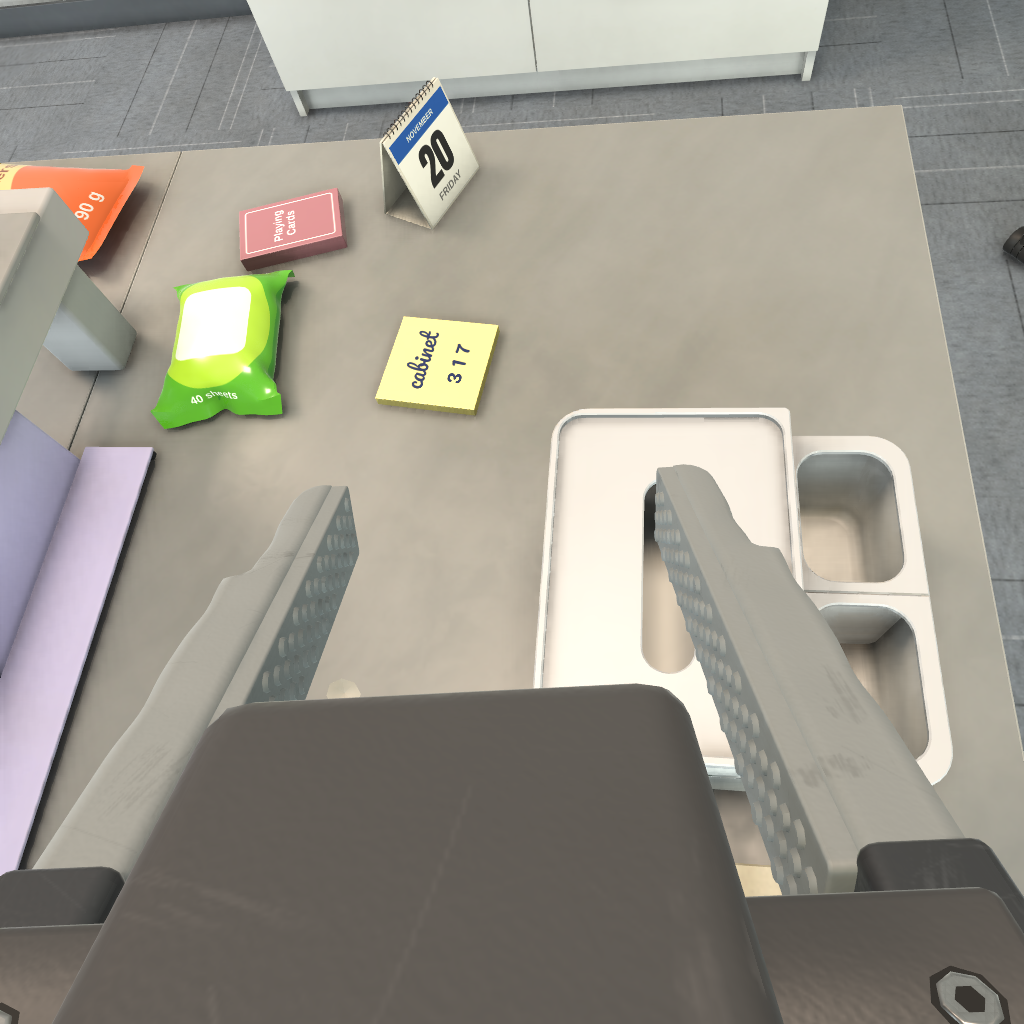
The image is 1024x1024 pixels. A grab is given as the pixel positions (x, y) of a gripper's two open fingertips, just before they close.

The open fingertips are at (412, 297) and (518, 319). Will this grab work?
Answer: No

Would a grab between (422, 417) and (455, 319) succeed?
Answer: Yes

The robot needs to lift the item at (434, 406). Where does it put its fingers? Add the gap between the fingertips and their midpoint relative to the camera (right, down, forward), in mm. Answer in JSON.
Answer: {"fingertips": [[383, 360], [497, 372]], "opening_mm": 90, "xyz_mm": [-54, -108, 581]}

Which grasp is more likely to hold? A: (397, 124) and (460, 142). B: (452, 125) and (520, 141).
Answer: A

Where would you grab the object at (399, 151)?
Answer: [[371, 168], [464, 112]]

